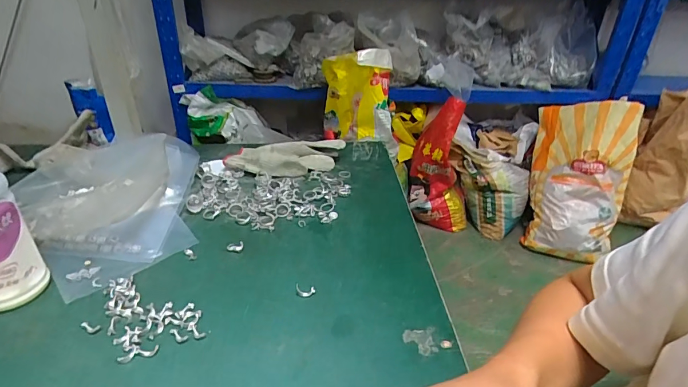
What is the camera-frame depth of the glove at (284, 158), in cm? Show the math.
Edges: (222, 160), (335, 153)
Real size parallel to the image plane ≈ 18.7 cm
Size in pixels = √((335 - 222)² + (160 - 153)²) = 113 px
Focal length ≈ 390 px
Depth = focal length · real size / size in pixels = 390 · 18.7 / 113 = 64.5 cm
